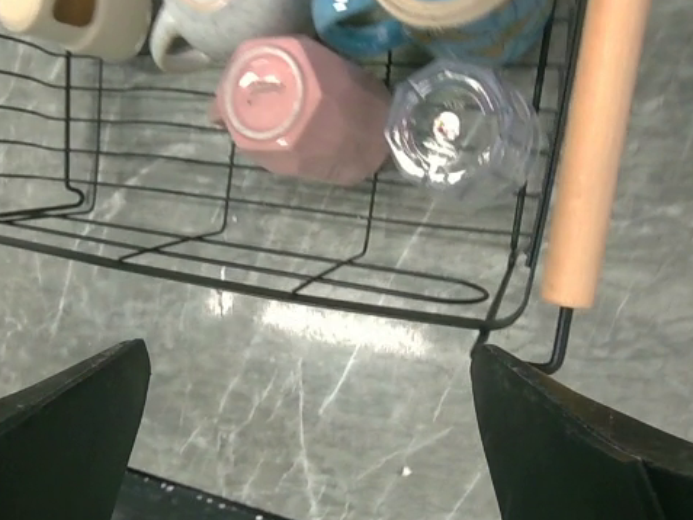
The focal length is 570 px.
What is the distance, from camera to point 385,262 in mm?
431

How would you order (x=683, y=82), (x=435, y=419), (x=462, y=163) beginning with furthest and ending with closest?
(x=435, y=419), (x=683, y=82), (x=462, y=163)

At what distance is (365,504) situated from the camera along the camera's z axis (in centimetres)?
45.9

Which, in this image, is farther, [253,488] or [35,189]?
[35,189]

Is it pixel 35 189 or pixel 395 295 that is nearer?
pixel 395 295

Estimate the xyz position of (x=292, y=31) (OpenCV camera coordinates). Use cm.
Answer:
(-3.3, -13.9, 35.1)

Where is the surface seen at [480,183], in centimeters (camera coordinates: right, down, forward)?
(6.9, -3.9, 29.9)

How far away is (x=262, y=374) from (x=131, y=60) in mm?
290

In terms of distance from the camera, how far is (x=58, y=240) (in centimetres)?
54.1

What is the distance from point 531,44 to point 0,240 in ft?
1.199

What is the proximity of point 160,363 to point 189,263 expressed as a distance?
10.1cm

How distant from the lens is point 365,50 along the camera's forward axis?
1.171 ft

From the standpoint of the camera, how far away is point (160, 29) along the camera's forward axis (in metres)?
0.370

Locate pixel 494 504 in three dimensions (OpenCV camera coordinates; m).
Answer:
(0.111, 0.184, 0.421)

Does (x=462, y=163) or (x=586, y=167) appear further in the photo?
(x=462, y=163)

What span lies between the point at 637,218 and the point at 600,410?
31.1cm

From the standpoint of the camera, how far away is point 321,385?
460mm

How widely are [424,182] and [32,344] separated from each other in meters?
0.470

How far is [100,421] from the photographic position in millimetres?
118

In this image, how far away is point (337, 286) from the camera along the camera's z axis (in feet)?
1.463

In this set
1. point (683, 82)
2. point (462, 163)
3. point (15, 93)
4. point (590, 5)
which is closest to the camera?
point (590, 5)

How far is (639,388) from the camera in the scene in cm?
37.9

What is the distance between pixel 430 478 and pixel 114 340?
12.44 inches
